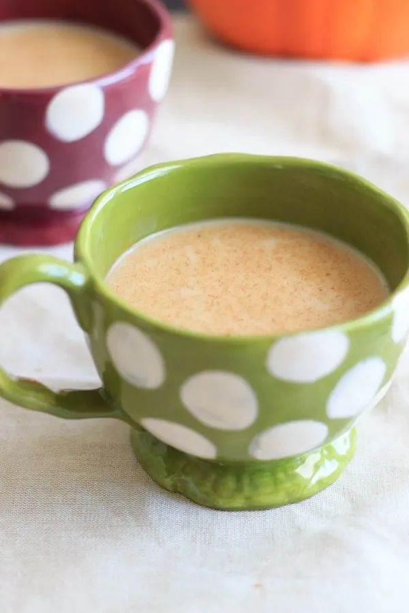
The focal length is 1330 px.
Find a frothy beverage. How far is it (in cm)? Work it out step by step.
Position in the image: (246, 278)
Endpoints: (109, 274), (385, 284)
Apparent size = sqrt((385 - 109)**2 + (284 - 274)**2) = 276 px
Actual size ~ 9.3 cm
Depth = focal length * actual size / apparent size = 1330 * 9.3 / 276 = 44.8 cm
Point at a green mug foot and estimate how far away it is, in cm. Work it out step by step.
Position in the image: (243, 475)
Endpoints: (141, 465), (339, 473)
Apparent size = sqrt((339 - 141)**2 + (473 - 465)**2) = 198 px
Actual size ~ 6.5 cm
Depth = focal length * actual size / apparent size = 1330 * 6.5 / 198 = 43.7 cm
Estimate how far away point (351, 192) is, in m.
0.450
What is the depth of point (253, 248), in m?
0.463
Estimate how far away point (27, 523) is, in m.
0.435
